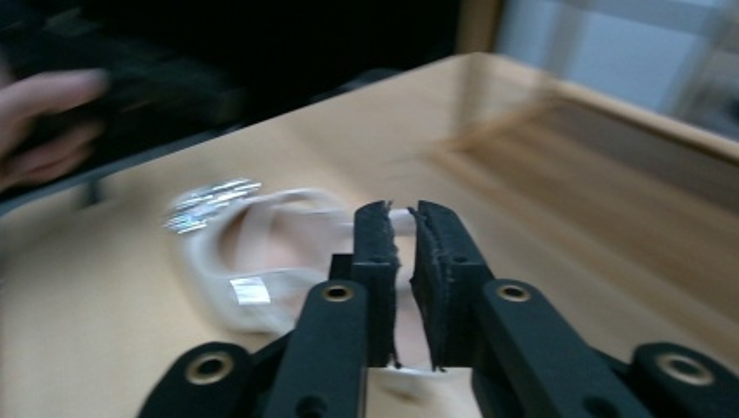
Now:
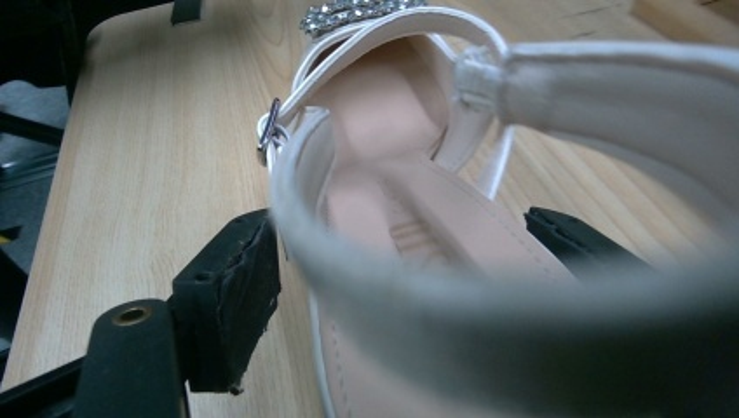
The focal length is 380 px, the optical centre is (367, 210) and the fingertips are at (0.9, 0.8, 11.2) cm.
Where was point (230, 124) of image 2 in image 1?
[156, 290]
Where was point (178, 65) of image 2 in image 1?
[93, 246]
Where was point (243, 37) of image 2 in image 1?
[146, 212]
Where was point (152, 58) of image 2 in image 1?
[62, 244]
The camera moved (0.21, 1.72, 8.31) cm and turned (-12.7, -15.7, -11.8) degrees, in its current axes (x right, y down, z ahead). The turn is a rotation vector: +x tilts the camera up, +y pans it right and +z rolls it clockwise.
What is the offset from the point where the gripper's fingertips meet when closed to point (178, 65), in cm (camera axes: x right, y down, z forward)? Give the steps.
Match in image 1: (93, 246)
Lens distortion: small
Without the rotation = (93, 246) rotated by (12.7, 15.7, 11.8) degrees = (231, 122)
Disparity in y = 122 − 65 = 57 px
Pixels from centre = 122 − 210 = -88 px
Depth = (focal length × move down − pixels from centre × move ahead) / disparity = (380 × 1.72 − (-88) × 8.31) / 57 = (653.6 − (-731.28)) / 57 = 1384.88 / 57 = 24.3 cm
Right of the camera ≈ -12.3 cm
Down from the camera ≈ -9.3 cm
From the fingertips = (right, down, depth) − fingertips = (-12.3, -9.3, 24.3) − (0.9, 0.8, 11.2) = (-13.2, -10.1, 13.1) cm
Would closing now pinch that exact spot? no
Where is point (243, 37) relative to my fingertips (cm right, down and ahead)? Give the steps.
Match in image 1: (146, 212)
Lens distortion: small
Without the rotation = (146, 212) rotated by (12.7, 15.7, 11.8) degrees = (276, 99)
Disparity in y = 99 − 37 = 62 px
Pixels from centre = 99 − 210 = -111 px
Depth = (focal length × move down − pixels from centre × move ahead) / disparity = (380 × 1.72 − (-111) × 8.31) / 62 = (653.6 − (-922.41)) / 62 = 1576.01 / 62 = 25.4 cm
Right of the camera ≈ -8.5 cm
Down from the camera ≈ -11.7 cm
From the fingertips = (right, down, depth) − fingertips = (-8.5, -11.7, 25.4) − (0.9, 0.8, 11.2) = (-9.4, -12.5, 14.2) cm
Would closing now pinch that exact spot? no
